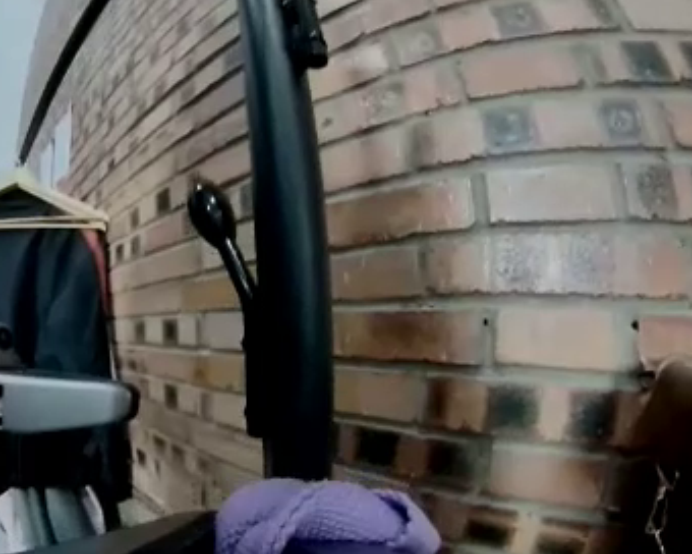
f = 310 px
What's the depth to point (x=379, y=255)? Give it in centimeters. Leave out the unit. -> 33.0
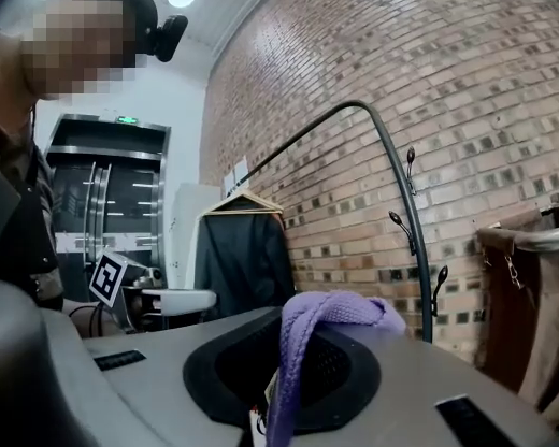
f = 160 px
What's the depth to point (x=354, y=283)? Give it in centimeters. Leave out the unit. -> 63.8
